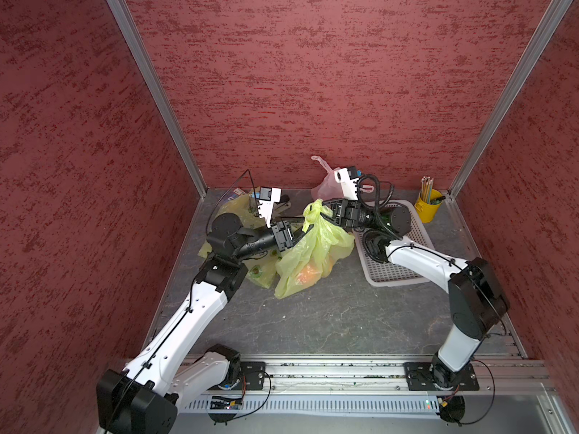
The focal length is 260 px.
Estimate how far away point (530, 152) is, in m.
0.830
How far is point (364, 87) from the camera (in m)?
0.890
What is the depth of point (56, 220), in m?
0.563
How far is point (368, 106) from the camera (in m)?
0.939
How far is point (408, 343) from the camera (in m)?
0.820
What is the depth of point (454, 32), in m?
0.767
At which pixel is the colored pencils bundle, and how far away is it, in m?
(427, 182), 1.024 m
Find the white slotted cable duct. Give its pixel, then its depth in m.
(200, 404), 0.716 m
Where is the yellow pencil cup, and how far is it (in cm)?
(428, 212), 107.1 cm
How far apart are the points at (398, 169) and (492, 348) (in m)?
0.733
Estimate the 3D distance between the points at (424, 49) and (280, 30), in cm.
43.8
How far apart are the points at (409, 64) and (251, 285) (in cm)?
90.9
